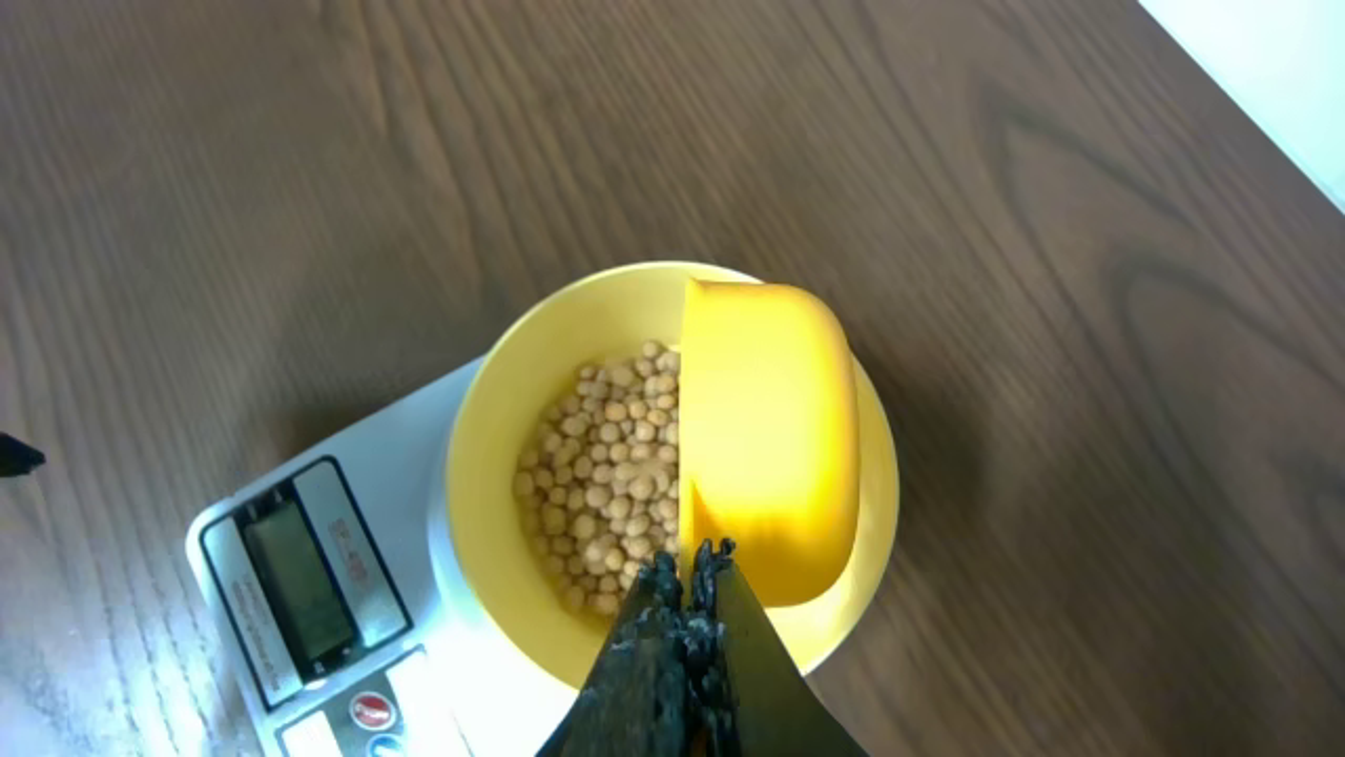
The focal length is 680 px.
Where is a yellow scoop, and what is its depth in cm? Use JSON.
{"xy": [768, 493], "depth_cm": 10.9}
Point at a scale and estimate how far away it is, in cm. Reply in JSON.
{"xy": [381, 671], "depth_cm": 22.5}
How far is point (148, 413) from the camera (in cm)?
26.6
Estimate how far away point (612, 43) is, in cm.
31.9
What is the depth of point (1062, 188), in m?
0.307
